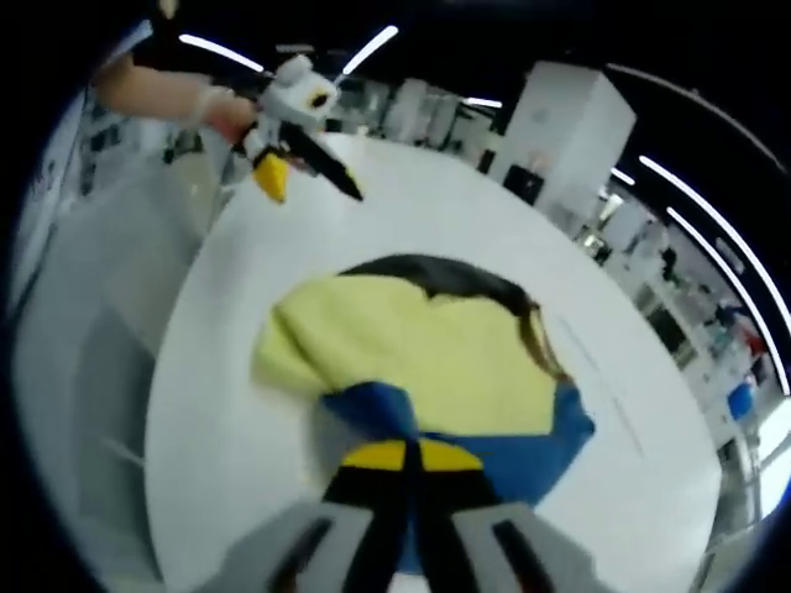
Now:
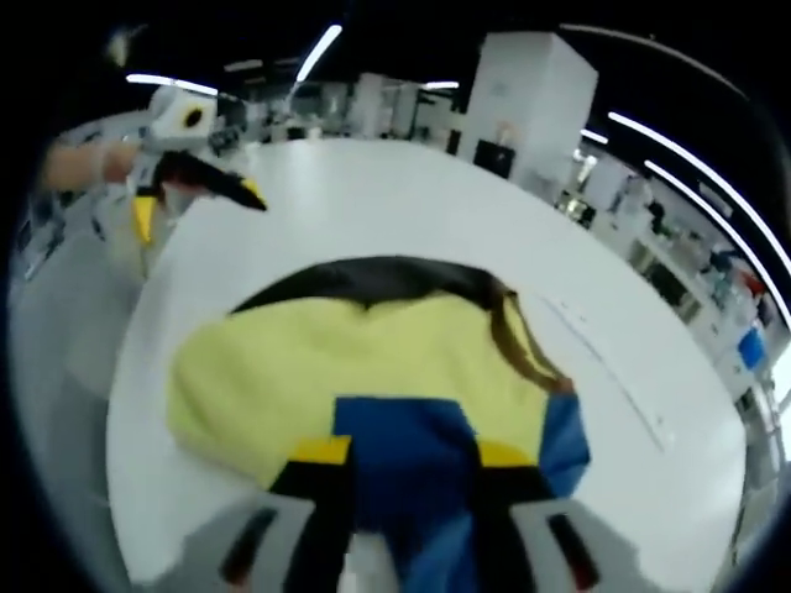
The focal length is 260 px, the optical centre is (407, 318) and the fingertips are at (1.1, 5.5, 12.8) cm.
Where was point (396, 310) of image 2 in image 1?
[452, 302]
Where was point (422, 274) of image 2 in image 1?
[473, 279]
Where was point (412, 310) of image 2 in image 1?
[463, 304]
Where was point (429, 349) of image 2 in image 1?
[476, 335]
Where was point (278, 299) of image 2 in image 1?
[373, 272]
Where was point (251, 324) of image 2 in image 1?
[351, 287]
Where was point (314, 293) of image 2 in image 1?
[399, 275]
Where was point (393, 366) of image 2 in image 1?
[452, 342]
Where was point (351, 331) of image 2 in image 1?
[423, 310]
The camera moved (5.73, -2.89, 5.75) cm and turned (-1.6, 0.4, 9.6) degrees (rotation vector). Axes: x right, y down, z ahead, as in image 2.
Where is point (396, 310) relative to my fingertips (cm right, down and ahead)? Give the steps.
Same point in image 1: (452, 302)
Lens distortion: small
Corrected for the turn = (452, 302) rotated by (1.6, -0.4, -9.6) degrees = (446, 288)
Parallax in x = 446 - 396 = 50 px
Pixels from centre = 446 - 407 = 39 px
Depth = (focal length * move right - pixels from centre * move ahead) / parallax = (260 * 5.73 - 39 * 5.75) / 50 = (1489.8 - 224.25) / 50 = 1265.55 / 50 = 25.3 cm
Right of the camera = (x - centre x) * depth / focal length = (396 - 407) * 25.3 / 260 = -1.1 cm
Down from the camera = (y - centre y) * depth / focal length = (310 - 318) * 25.3 / 260 = -0.8 cm
Offset = (right, down, depth) - fingertips = (-1.1, -0.8, 25.3) - (1.1, 5.5, 12.8) = (-2.2, -6.3, 12.5) cm
Would closing now pinch that exact spot? no
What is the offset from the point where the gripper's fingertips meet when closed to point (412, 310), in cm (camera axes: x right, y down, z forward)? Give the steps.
Same point in image 1: (463, 304)
Lens distortion: small
Corrected for the turn = (463, 304) rotated by (1.6, -0.4, -9.6) degrees = (458, 288)
Parallax in x = 458 - 412 = 46 px
Pixels from centre = 458 - 407 = 51 px
Depth = (focal length * move right - pixels from centre * move ahead) / parallax = (260 * 5.73 - 51 * 5.75) / 46 = (1489.8 - 293.25) / 46 = 1196.55 / 46 = 26.0 cm
Right of the camera = (x - centre x) * depth / focal length = (412 - 407) * 26.0 / 260 = 0.5 cm
Down from the camera = (y - centre y) * depth / focal length = (310 - 318) * 26.0 / 260 = -0.8 cm
Offset = (right, down, depth) - fingertips = (0.5, -0.8, 26.0) - (1.1, 5.5, 12.8) = (-0.6, -6.3, 13.2) cm
Would closing now pinch that exact spot? no
